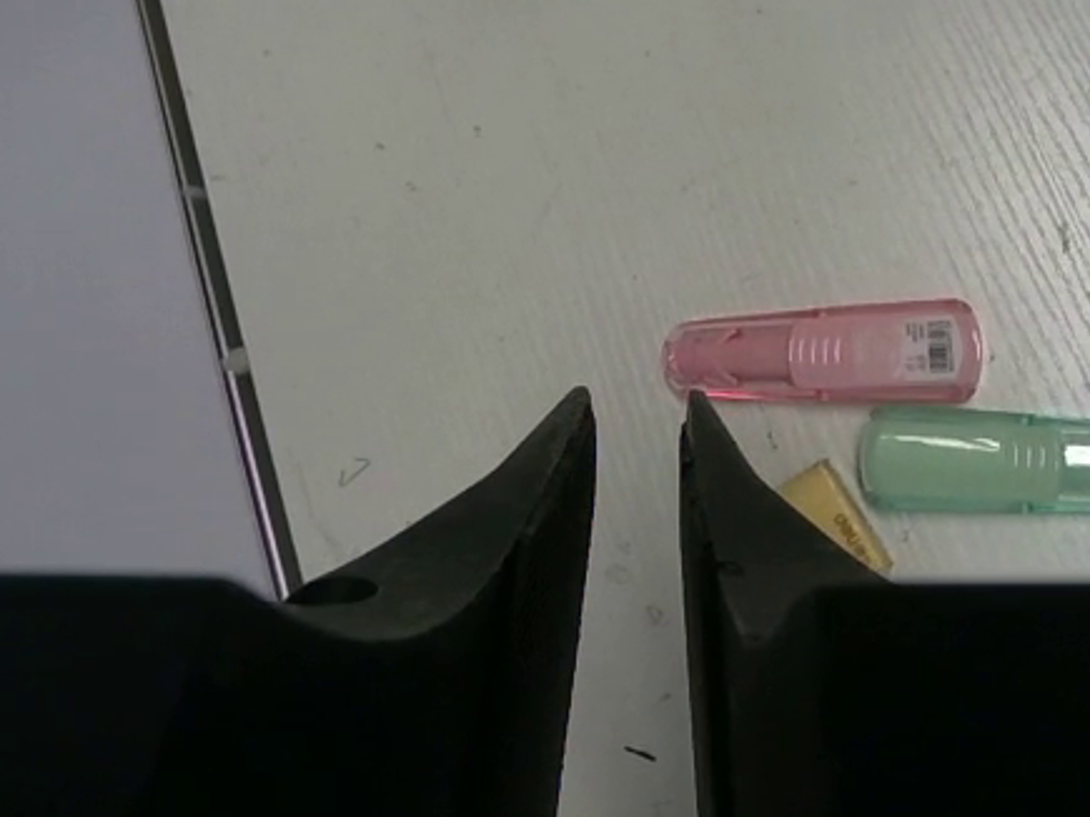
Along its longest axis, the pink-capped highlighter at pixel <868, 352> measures 8.5 cm.
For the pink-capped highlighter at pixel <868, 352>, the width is 2.4 cm.
